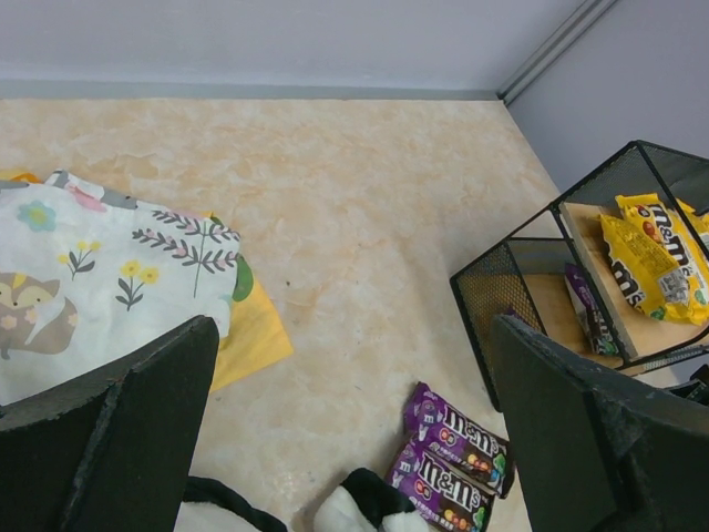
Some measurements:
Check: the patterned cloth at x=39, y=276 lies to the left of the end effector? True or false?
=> true
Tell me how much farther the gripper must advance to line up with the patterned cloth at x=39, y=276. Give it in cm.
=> 12.2 cm
